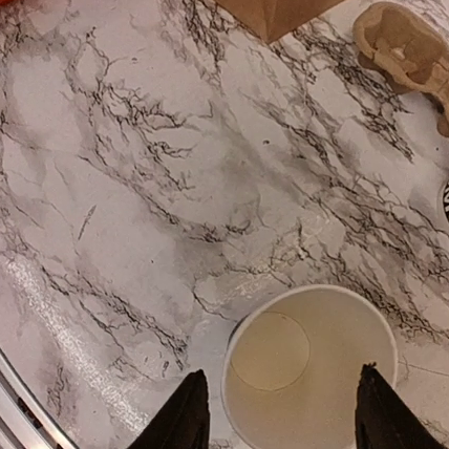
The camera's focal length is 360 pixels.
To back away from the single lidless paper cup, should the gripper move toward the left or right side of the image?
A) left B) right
A)

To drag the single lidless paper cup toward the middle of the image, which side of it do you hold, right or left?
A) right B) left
B)

